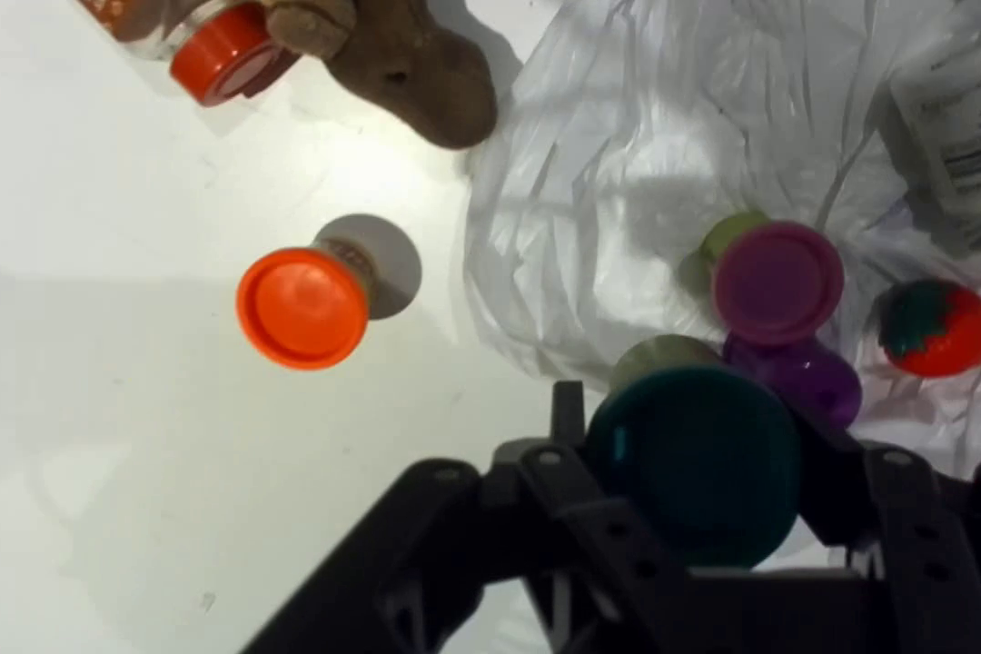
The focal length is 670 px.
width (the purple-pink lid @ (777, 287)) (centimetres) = 5.1
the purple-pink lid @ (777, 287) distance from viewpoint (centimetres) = 26.3
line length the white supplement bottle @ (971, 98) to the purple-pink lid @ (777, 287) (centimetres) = 9.6
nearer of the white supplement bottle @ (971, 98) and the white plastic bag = white supplement bottle
